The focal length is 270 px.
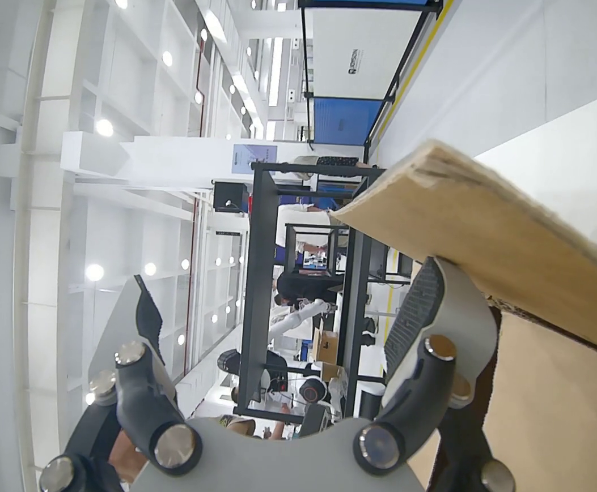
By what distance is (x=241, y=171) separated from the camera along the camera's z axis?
358.8cm

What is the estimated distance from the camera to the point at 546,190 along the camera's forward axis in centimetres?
33.0

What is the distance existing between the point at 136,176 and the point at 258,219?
12.075 feet

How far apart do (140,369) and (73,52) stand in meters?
4.337

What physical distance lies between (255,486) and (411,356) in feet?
0.157

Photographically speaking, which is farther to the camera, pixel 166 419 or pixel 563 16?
pixel 563 16

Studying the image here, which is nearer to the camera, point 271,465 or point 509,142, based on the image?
point 271,465

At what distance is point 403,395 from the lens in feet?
0.214

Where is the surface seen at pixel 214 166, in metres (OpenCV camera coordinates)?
(-1.130, -1.030, 3.618)

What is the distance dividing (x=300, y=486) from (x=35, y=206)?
4.165 meters

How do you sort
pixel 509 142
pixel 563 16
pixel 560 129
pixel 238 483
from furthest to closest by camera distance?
pixel 563 16
pixel 509 142
pixel 560 129
pixel 238 483

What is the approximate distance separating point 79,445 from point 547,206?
1.500 ft

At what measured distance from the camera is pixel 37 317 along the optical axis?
114.52 inches

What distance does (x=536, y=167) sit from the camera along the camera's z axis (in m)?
0.348

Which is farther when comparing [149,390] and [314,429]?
[314,429]

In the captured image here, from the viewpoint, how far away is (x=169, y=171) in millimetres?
3669

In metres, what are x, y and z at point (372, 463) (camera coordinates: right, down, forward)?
(0.014, 0.042, 0.052)

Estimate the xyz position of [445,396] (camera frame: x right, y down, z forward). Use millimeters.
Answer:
(35, 36, 66)

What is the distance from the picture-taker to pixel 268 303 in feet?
3.249

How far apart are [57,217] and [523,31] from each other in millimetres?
4177

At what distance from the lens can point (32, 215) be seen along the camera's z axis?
115.07 inches

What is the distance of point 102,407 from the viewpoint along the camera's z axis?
0.236ft

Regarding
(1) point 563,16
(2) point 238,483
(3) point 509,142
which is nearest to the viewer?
(2) point 238,483
